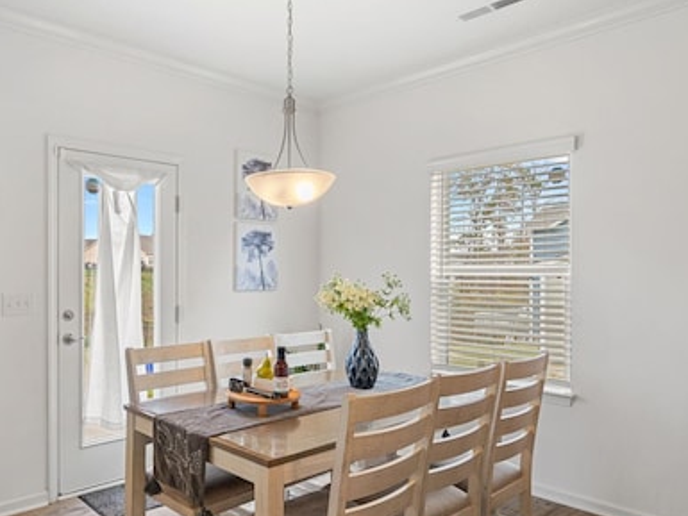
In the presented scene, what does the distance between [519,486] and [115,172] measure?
2741 mm

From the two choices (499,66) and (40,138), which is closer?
(40,138)

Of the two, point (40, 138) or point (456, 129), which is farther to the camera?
point (456, 129)

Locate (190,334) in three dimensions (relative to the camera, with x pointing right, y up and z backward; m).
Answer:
(-1.04, -0.52, -3.88)

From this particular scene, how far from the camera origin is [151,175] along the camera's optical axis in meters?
3.66

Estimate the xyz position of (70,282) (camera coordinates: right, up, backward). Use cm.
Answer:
(-157, -14, -325)

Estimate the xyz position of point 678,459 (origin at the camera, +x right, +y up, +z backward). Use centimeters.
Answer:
(161, -99, -306)

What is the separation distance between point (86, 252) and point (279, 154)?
1.58 meters

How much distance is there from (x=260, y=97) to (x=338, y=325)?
1.85 m

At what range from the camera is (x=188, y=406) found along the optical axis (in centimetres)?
240

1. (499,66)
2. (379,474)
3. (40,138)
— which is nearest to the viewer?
(379,474)

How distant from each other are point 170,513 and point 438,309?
6.85 ft

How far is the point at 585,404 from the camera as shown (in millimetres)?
3365

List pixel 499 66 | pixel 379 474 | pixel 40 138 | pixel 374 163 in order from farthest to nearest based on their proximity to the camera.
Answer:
1. pixel 374 163
2. pixel 499 66
3. pixel 40 138
4. pixel 379 474

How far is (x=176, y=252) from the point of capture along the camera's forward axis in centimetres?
380

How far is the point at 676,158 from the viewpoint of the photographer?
3086mm

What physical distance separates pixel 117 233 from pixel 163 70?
1118mm

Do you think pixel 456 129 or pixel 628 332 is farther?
pixel 456 129

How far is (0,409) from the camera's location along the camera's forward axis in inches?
117

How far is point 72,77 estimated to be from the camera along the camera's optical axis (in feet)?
10.8

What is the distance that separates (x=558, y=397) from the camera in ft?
11.3

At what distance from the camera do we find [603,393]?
3.30m

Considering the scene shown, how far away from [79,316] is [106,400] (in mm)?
546
